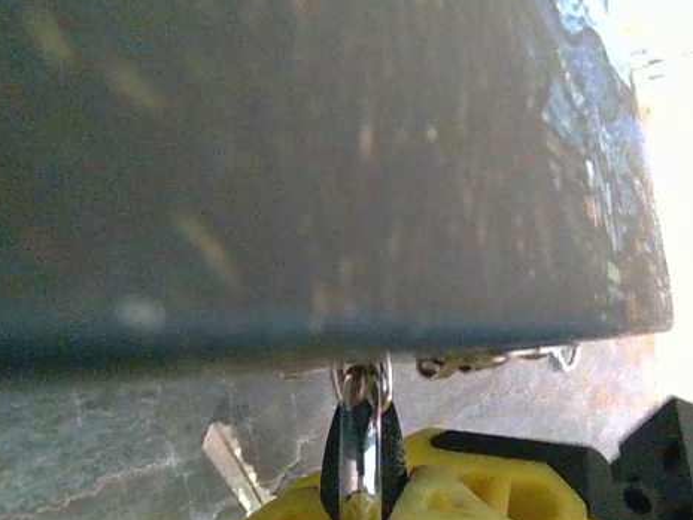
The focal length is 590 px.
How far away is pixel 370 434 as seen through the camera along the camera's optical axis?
0.075 m

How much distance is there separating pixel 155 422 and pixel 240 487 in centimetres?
3.0

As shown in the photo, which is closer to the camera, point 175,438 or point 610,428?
point 175,438

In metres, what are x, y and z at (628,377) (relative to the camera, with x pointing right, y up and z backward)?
(0.237, -0.099, -0.479)

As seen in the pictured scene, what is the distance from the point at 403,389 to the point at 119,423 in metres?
0.106

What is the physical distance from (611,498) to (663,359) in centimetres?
62.5

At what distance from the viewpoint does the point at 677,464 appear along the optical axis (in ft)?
0.403

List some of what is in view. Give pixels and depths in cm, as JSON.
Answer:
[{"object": "shackle", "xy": [361, 449], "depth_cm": 7.5}]

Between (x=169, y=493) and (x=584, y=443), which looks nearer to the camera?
(x=169, y=493)

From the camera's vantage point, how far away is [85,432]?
0.355 ft

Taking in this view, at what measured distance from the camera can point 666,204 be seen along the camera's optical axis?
695 mm

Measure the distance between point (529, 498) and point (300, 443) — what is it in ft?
0.204

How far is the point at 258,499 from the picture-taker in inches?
5.54

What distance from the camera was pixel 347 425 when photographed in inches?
2.98

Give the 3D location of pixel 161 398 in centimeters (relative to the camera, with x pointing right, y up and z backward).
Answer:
(-3.9, -2.9, -12.2)

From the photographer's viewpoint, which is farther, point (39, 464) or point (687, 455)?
point (687, 455)

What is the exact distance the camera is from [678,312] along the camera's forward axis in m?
0.658

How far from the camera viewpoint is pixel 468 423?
0.770 feet
